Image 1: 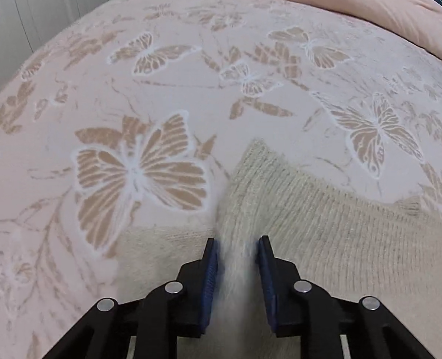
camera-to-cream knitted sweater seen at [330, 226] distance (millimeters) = 145
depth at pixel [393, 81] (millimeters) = 299
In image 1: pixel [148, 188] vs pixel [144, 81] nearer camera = pixel [148, 188]
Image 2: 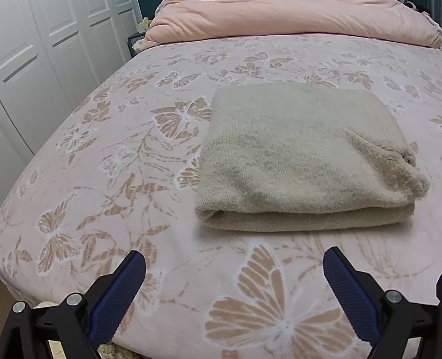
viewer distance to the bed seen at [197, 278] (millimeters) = 207
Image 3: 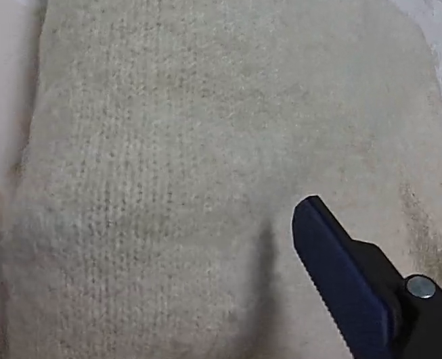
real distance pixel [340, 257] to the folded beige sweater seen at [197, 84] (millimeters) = 63
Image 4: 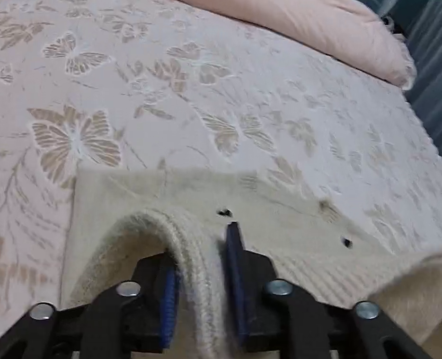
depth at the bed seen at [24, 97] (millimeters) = 332
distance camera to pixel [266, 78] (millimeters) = 671
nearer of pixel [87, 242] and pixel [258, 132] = pixel [87, 242]
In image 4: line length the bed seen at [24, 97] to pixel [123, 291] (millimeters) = 384
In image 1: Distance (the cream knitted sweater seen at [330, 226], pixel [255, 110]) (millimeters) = 135
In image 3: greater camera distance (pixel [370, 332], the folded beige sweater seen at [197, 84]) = folded beige sweater seen at [197, 84]
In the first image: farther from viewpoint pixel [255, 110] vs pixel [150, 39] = pixel [150, 39]
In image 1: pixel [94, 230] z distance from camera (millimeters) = 150
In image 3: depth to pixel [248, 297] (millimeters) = 125
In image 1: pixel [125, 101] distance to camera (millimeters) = 222
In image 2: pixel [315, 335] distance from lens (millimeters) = 155
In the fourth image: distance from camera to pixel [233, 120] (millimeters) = 506
